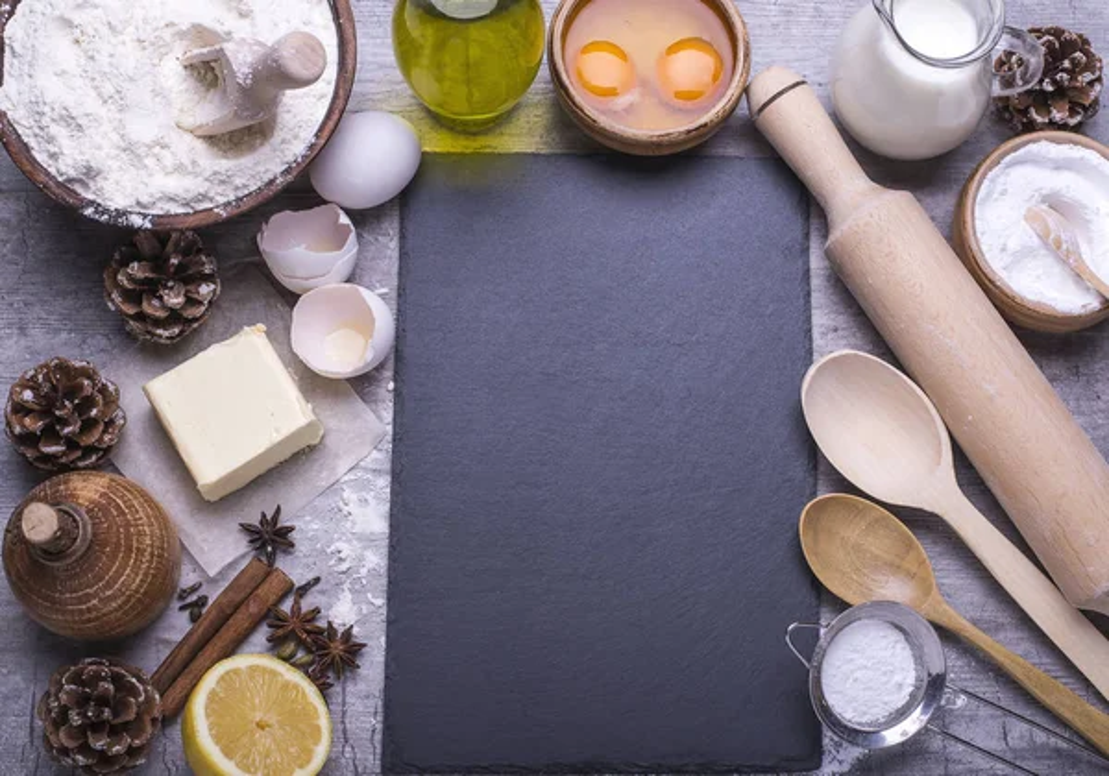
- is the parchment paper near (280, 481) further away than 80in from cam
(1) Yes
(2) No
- (2)
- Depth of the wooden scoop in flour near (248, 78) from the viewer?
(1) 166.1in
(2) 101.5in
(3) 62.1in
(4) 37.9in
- (4)
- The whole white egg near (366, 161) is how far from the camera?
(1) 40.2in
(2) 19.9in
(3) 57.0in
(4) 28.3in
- (1)
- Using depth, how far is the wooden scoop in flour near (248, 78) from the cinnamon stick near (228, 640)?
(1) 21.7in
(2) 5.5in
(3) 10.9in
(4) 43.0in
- (3)
